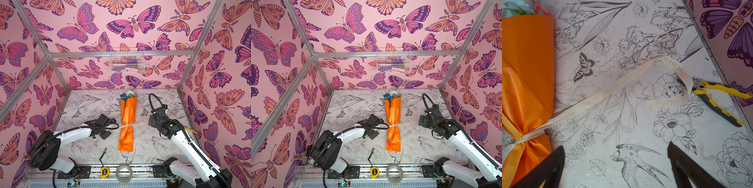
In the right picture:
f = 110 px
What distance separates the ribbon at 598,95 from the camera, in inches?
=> 11.5 in
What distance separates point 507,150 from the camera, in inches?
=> 9.8 in
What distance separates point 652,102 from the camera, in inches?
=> 11.7 in
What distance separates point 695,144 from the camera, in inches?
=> 11.1 in
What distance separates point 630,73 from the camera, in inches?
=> 12.2 in
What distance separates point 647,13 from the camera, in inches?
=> 13.9 in
